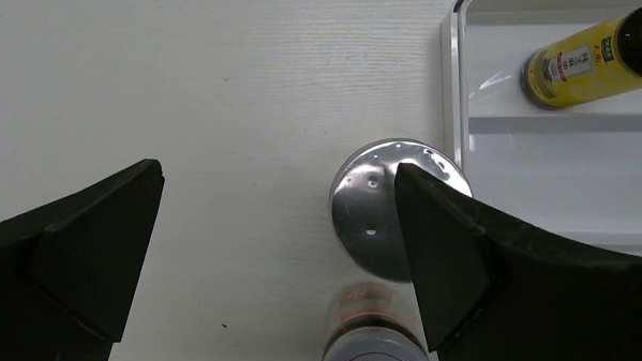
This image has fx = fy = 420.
To line up with the yellow bottle, the gripper must shift right.
The side offset from the fingertips to the white stepped tray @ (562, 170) works out to 19.4 centimeters right.
In this image, the depth of the white stepped tray is roughly 29.1 centimeters.
The remaining forward travel before the fingers are even with the yellow bottle is 8.0 centimeters.
